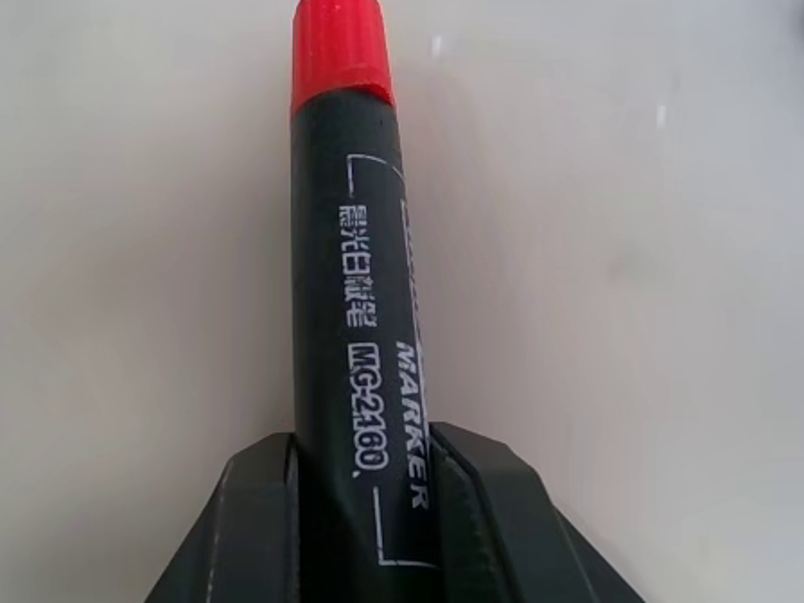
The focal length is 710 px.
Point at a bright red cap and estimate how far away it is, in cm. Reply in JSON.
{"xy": [338, 24], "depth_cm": 11.4}
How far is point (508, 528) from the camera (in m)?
0.067
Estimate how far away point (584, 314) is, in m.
0.120
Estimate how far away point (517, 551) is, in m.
0.065
